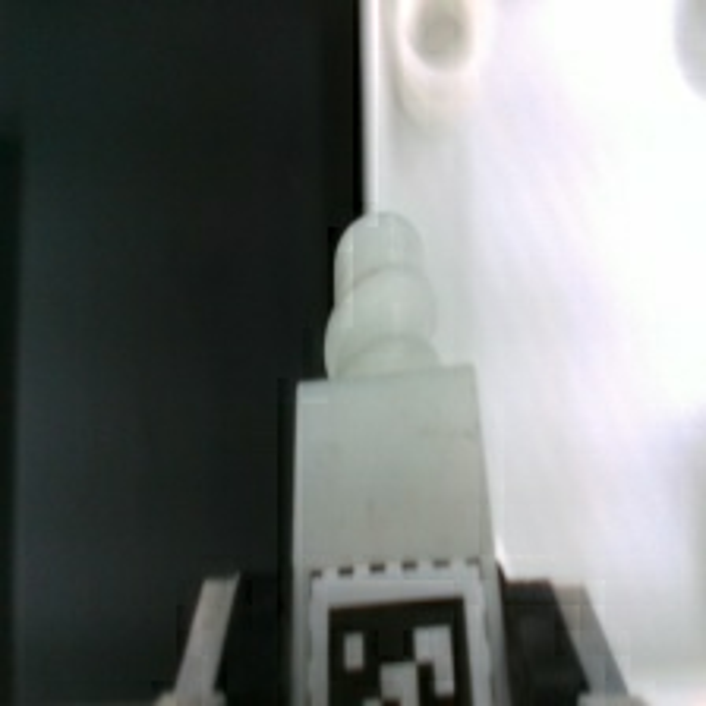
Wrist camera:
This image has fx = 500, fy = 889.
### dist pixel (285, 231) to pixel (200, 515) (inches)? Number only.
2.7

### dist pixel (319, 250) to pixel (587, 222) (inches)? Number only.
3.8

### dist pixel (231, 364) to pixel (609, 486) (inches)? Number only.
5.4

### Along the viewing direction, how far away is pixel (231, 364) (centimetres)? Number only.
19.2

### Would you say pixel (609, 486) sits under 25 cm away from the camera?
yep

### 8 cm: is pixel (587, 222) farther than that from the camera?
yep

